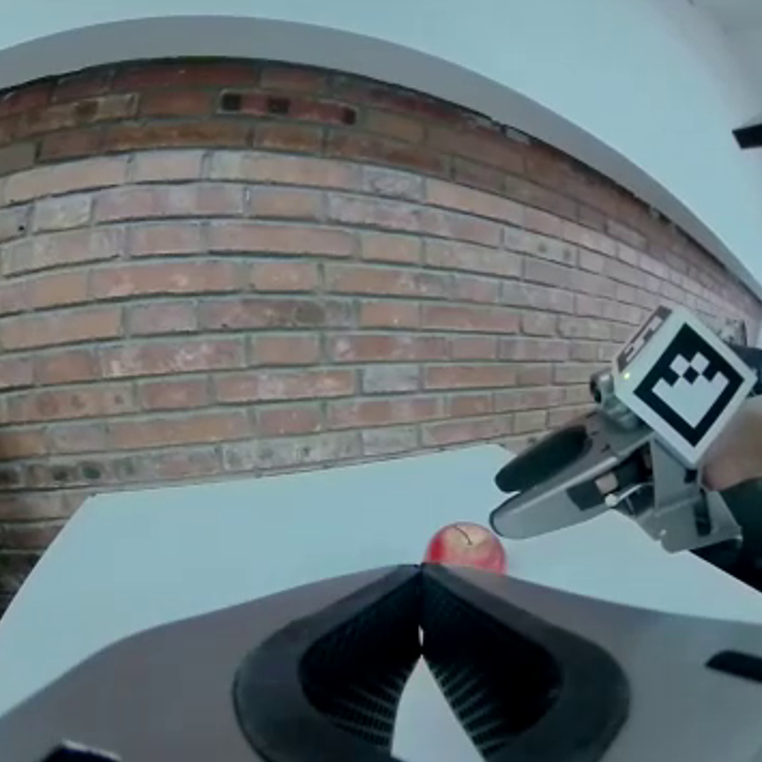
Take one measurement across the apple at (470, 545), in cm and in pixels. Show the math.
Actual size ~ 6.9 cm
Edge pixels: (431, 540), (503, 550)
Apparent size = sqrt((503 - 431)**2 + (550 - 540)**2) = 73 px
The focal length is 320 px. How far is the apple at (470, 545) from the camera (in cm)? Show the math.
Distance = focal length * actual size / apparent size = 320 * 6.9 / 73 = 30.2 cm
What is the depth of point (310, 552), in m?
0.370
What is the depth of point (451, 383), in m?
0.649
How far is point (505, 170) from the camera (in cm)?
57.1
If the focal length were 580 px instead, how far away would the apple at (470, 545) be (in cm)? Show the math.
Distance = focal length * actual size / apparent size = 580 * 6.9 / 73 = 54.8 cm
